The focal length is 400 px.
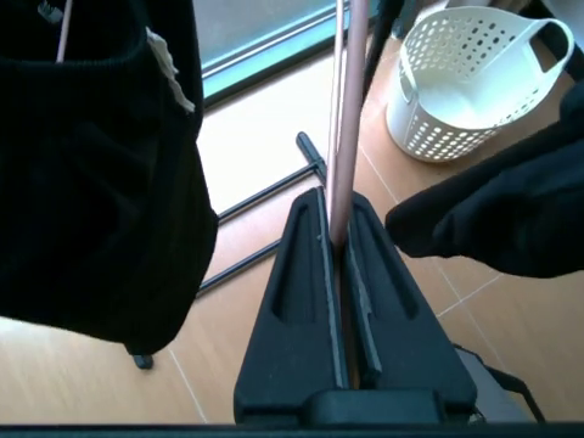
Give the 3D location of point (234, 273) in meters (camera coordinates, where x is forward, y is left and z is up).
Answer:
(1.186, 0.171, -0.161)

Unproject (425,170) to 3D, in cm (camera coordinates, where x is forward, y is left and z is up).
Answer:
(127.9, -43.4, 15.6)

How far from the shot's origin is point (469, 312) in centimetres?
117.3

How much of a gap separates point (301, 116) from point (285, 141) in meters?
0.107

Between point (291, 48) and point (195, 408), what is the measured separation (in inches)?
45.71

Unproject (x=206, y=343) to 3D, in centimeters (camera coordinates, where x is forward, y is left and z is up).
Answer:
(113.7, 24.4, -35.7)

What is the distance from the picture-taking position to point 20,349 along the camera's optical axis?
1.122 metres

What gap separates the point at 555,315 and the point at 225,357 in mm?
992

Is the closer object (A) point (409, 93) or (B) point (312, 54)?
(A) point (409, 93)

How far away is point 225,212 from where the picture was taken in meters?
1.216

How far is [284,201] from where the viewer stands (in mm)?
1238

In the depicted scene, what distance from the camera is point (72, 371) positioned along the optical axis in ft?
3.647

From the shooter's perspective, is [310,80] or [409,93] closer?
[409,93]

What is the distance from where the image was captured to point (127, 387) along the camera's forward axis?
43.48 inches

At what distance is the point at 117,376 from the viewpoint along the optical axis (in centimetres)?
111.0

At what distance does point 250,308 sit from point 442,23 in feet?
3.249

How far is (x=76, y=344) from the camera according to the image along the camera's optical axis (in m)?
1.129

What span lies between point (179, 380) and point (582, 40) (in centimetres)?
165.3

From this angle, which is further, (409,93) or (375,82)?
(375,82)

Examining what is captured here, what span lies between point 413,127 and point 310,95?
409 mm

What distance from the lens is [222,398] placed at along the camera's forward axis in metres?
1.102
